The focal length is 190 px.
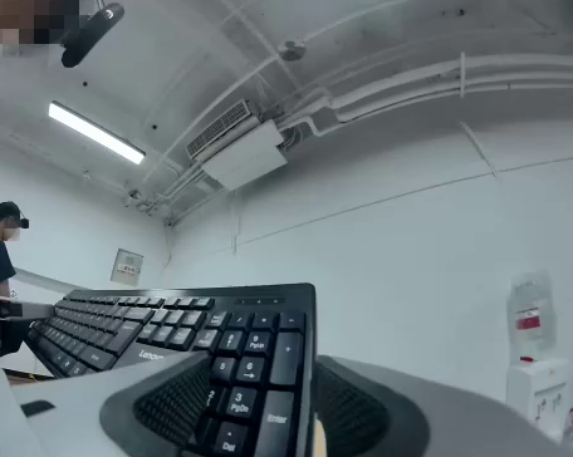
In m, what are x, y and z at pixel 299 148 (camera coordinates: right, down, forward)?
(0.172, -0.975, 2.307)

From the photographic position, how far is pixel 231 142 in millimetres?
1823

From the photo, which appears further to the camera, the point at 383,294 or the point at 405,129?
the point at 405,129

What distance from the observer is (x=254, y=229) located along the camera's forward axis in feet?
6.88

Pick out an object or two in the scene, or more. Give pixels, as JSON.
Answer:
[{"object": "keyboard", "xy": [246, 381]}]

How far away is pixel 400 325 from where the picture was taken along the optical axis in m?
1.06

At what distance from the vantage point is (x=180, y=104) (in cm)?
179.9

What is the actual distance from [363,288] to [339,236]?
0.46 m

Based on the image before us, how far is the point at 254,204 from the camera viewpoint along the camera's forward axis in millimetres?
2285

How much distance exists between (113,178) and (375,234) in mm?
3377

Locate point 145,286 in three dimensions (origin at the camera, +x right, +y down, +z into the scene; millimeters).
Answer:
(-2241, 868, 2397)

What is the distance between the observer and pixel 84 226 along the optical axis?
1.82 m

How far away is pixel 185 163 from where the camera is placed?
7.624 feet

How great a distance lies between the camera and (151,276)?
8.349 ft

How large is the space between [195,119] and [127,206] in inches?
81.04

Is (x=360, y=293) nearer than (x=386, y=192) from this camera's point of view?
Yes

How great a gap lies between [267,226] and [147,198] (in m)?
2.07

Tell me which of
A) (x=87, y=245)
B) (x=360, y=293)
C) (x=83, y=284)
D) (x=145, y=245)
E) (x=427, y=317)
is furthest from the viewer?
(x=145, y=245)
